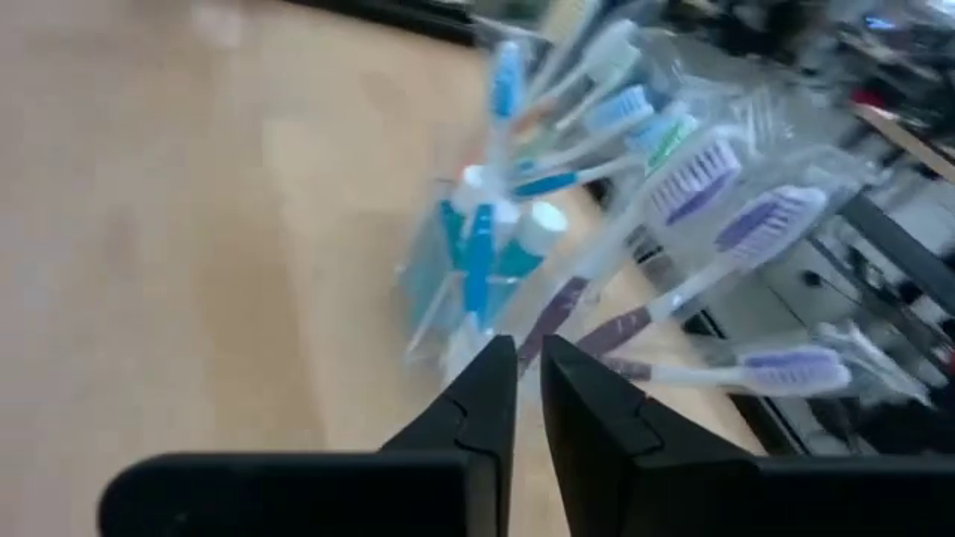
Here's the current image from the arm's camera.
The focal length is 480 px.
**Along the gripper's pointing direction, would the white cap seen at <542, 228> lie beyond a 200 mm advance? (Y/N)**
N

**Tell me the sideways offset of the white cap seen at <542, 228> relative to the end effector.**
right 21 mm

